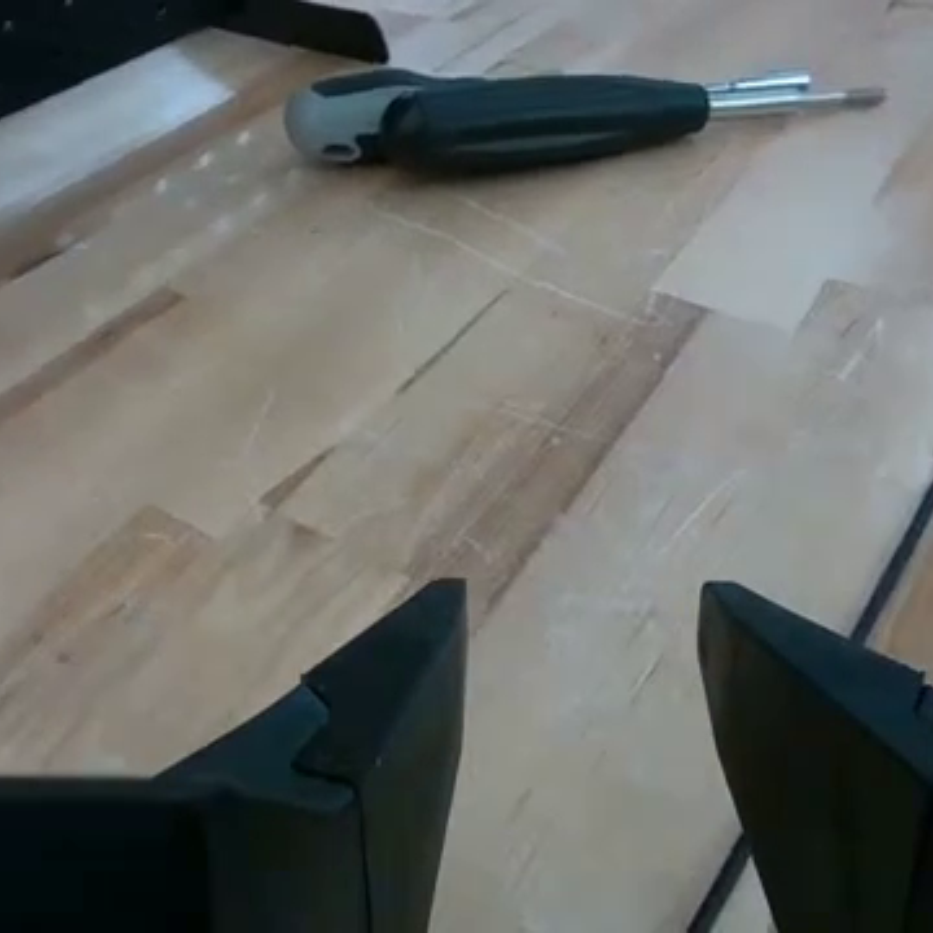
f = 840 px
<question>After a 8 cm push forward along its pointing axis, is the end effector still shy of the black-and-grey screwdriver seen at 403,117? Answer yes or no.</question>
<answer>Yes</answer>
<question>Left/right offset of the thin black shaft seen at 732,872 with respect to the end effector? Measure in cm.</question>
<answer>2.7 to the right</answer>
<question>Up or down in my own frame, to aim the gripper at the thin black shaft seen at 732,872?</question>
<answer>down</answer>
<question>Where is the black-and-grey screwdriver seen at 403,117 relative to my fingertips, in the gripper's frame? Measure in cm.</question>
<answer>4.5 to the left, 7.1 up, 20.7 forward</answer>
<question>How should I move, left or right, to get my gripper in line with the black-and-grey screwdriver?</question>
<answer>left</answer>
